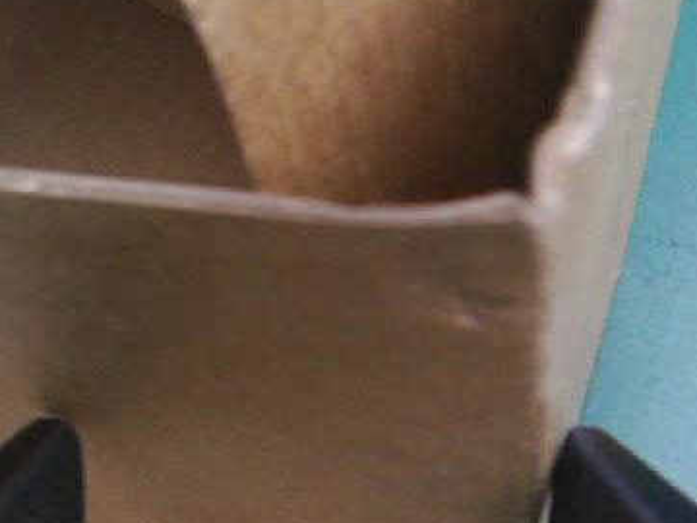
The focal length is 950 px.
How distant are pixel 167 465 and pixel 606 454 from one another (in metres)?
0.062

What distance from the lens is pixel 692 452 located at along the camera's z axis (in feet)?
0.775

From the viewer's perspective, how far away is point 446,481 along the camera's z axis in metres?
0.116

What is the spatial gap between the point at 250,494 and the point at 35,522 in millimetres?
43

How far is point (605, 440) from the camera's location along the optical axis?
0.116m

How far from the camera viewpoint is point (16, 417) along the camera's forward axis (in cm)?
13.4

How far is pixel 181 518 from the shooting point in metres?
0.163

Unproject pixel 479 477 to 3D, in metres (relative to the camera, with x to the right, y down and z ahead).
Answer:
(0.015, 0.025, 0.113)

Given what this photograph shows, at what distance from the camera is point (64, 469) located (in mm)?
111

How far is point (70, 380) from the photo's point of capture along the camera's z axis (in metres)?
0.115

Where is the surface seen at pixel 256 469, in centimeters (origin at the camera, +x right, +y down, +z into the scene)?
(-1.2, 2.8, 12.8)

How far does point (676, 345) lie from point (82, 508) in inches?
6.72

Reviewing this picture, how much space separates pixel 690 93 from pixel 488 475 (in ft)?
0.628

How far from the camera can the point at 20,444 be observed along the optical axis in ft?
0.351

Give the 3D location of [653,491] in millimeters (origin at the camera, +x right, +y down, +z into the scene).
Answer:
(32, 24, 103)

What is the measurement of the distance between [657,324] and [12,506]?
19.0 centimetres

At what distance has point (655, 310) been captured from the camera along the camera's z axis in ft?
0.820
